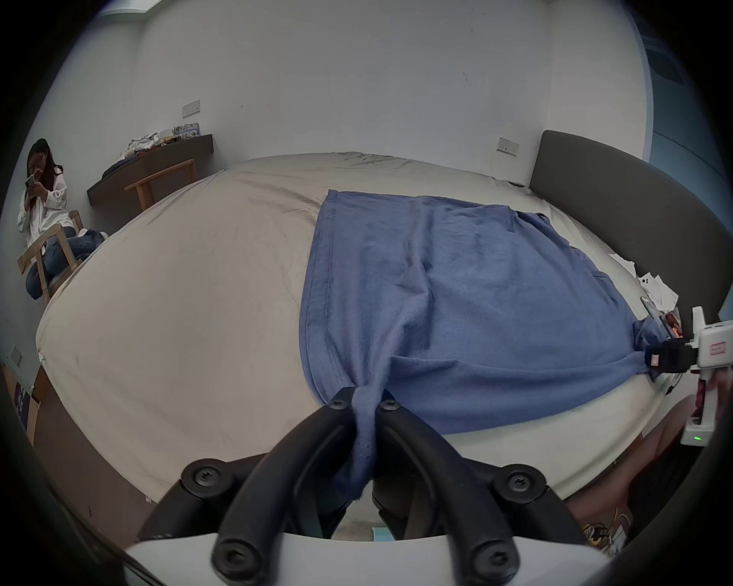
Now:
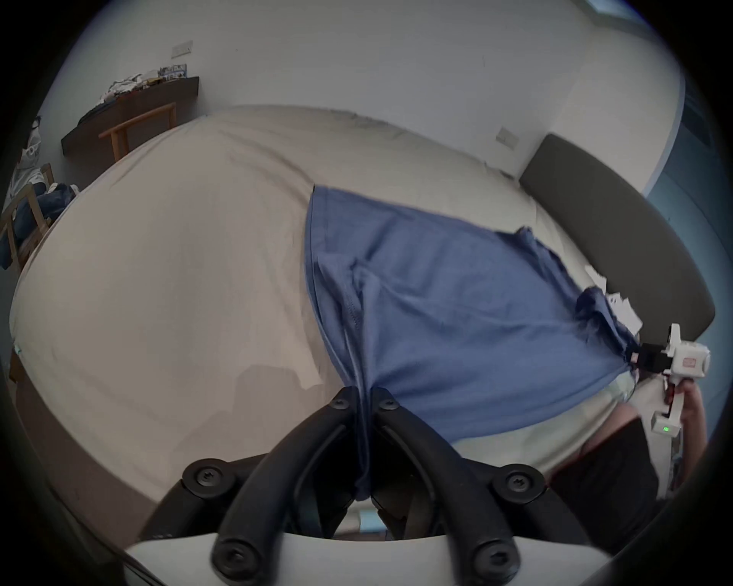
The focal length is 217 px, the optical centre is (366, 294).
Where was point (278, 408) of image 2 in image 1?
[285, 408]
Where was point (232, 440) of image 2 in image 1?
[232, 441]
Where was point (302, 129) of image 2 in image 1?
[313, 170]
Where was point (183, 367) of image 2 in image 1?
[193, 368]
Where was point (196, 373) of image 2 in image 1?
[204, 373]
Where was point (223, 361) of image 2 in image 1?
[233, 362]
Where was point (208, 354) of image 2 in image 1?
[219, 355]
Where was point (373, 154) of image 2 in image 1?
[381, 182]
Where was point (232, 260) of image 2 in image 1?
[249, 275]
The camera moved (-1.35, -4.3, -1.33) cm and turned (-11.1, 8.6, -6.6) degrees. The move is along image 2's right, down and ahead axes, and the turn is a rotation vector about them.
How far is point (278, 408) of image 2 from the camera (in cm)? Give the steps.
Same point in image 1: (285, 408)
Lens distortion: too large to triangulate
Estimated depth ≈ 14.2 cm
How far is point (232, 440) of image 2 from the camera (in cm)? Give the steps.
Same point in image 1: (232, 441)
Lens distortion: too large to triangulate
Estimated depth ≈ 11.6 cm
